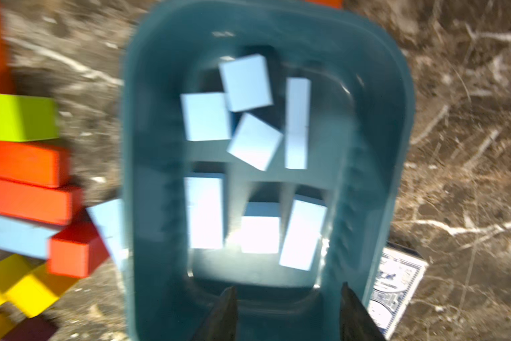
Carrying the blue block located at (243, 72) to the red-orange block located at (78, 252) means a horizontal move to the left in the frame.
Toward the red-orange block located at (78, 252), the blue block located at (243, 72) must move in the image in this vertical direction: down.
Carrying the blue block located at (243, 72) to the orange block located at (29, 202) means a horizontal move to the left in the frame.
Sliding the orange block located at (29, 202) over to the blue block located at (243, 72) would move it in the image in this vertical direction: up.
